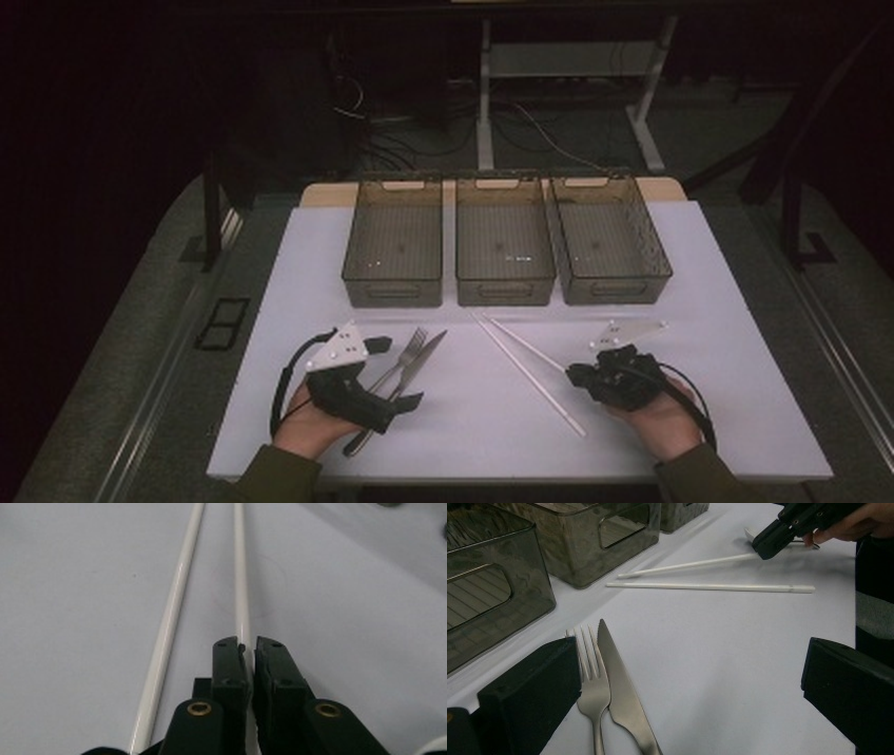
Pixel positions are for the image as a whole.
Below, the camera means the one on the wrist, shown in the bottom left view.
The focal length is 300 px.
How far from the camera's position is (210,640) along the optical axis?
13.9cm

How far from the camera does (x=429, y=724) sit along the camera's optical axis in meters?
0.120

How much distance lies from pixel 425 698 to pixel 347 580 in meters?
0.063

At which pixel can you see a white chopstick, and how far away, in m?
(240, 577), 0.153 m

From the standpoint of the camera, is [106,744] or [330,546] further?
[330,546]

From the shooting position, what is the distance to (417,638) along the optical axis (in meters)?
0.136

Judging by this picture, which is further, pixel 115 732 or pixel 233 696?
pixel 115 732

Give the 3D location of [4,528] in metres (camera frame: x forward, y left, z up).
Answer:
(0.172, 0.129, 0.059)

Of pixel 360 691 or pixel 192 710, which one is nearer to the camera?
pixel 192 710

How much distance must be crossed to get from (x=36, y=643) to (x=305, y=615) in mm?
130

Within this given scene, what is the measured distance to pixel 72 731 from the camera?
12.2 centimetres

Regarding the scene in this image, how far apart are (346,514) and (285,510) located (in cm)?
3.3

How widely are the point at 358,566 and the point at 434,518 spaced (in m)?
0.055

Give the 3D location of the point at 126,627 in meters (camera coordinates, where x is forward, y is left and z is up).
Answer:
(0.143, 0.047, 0.001)

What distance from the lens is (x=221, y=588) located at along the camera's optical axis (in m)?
0.151

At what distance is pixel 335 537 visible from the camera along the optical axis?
162 mm

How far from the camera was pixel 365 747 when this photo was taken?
56 millimetres

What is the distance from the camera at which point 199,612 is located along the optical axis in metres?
0.145
